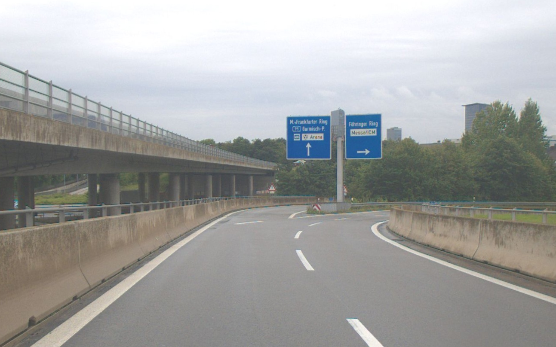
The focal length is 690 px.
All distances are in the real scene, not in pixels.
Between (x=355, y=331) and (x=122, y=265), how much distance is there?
6603 millimetres

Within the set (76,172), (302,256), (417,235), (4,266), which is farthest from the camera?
(76,172)

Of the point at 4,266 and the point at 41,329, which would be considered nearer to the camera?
the point at 4,266

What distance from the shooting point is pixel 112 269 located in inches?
484

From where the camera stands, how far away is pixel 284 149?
72879 millimetres

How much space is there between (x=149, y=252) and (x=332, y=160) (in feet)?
183

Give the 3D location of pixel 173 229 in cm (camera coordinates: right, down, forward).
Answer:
(-362, 185, 2389)

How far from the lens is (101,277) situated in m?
11.2

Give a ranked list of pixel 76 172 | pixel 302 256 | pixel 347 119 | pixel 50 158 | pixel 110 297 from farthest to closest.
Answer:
1. pixel 347 119
2. pixel 76 172
3. pixel 50 158
4. pixel 302 256
5. pixel 110 297

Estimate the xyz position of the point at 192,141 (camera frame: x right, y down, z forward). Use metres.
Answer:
(-7.68, -2.75, 62.24)

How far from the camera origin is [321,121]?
7188cm

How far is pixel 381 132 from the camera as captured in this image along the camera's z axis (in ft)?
230

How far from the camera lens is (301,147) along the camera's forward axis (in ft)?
238

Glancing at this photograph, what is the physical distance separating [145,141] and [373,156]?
3553cm

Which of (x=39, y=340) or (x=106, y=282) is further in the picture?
(x=106, y=282)

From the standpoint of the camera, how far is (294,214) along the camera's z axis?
2286 inches

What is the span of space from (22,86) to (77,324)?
1151 centimetres

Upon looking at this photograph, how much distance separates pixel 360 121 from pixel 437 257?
52493 mm

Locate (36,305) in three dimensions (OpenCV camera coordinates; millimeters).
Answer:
(-2711, 1419, 7655)

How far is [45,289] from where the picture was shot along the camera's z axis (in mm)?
8313

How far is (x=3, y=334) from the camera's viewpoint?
6487 millimetres

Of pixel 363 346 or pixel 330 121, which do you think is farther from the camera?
pixel 330 121

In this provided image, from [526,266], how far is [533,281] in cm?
74
